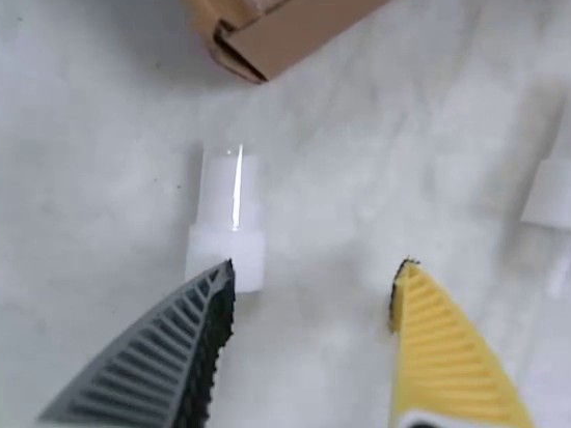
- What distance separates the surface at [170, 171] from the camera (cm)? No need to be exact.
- 16 centimeters
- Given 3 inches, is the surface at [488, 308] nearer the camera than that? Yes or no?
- No
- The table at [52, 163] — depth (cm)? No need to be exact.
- 17 centimeters
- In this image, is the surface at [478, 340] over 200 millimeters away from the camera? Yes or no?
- No
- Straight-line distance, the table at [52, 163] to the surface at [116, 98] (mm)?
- 35 millimeters
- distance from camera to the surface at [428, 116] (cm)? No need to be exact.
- 14 centimeters
